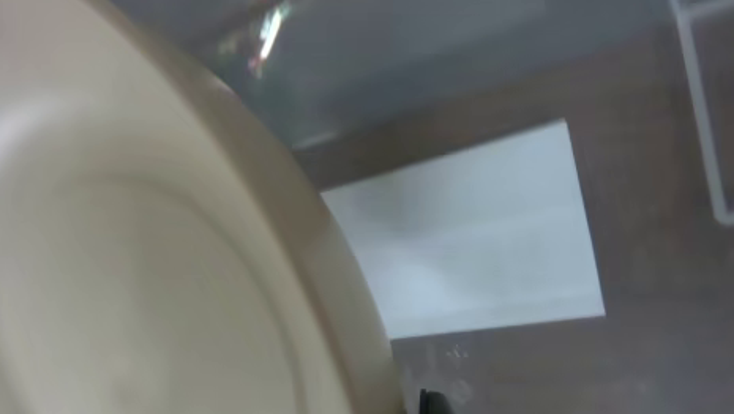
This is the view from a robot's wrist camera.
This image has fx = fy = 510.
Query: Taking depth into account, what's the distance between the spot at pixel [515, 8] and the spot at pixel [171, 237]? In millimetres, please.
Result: 152 millimetres
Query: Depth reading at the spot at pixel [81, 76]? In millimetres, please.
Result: 124 millimetres
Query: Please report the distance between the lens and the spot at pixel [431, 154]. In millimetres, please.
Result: 215 millimetres
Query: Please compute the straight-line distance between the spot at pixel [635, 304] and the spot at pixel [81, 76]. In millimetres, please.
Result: 180 millimetres
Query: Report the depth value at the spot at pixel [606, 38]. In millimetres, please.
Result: 181 millimetres
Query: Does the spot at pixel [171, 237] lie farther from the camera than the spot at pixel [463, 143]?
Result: nope
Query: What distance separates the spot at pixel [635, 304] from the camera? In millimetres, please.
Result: 172 millimetres
